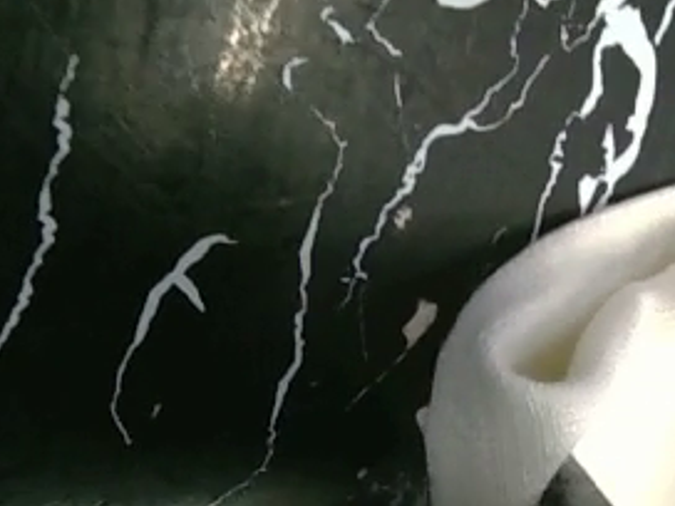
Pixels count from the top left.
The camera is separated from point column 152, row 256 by 0.107 m.
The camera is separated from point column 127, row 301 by 0.108 m.
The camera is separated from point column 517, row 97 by 0.127 m.
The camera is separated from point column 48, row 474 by 0.113 m.
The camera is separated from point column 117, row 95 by 0.097 m.
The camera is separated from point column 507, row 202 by 0.135 m.
